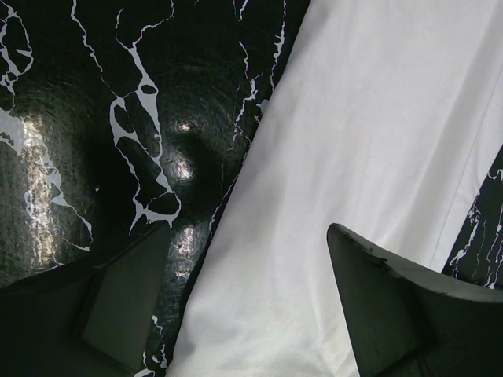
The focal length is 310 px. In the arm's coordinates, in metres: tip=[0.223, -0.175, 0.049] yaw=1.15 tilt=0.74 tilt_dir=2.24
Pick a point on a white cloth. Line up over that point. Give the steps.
White cloth: pixel (378, 141)
Going straight down, the gripper lands at: (225, 211)
Gap right in the picture ~ 0.112 m
Gap up in the picture ~ 0.039 m
Picture right, in the arm's axes = (cos(yaw), sin(yaw)) = (cos(1.15), sin(1.15)) = (0.408, 0.913)
Picture up, in the arm's axes = (-sin(yaw), cos(yaw)) = (-0.913, 0.408)
Move = gap right * picture right + gap up * picture up = 0.112 * (0.408, 0.913) + 0.039 * (-0.913, 0.408) = (0.010, 0.118) m
New position = tip + move = (0.223, -0.175) + (0.010, 0.118) = (0.233, -0.057) m
Length of the move = sqrt(0.010**2 + 0.118**2) = 0.118 m
Lined up before moving (within 0.02 m)? 0.118 >= 0.02, so no
